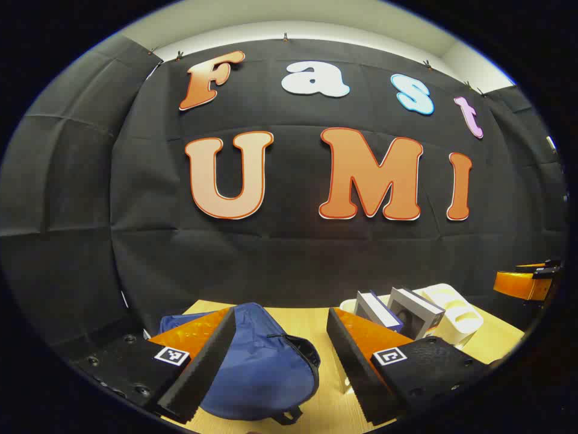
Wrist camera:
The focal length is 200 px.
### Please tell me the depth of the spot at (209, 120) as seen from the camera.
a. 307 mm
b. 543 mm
b

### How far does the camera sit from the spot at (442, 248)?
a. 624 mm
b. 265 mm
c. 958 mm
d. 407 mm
a

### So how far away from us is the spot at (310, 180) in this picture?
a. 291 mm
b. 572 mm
b

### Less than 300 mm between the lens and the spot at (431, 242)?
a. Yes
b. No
b

